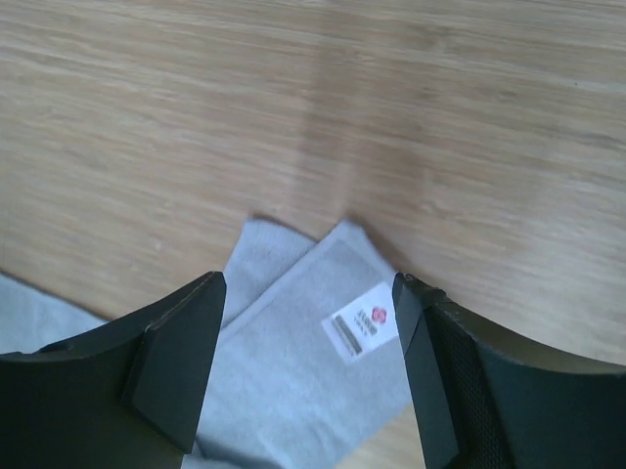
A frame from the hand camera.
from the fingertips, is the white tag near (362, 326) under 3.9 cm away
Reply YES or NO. NO
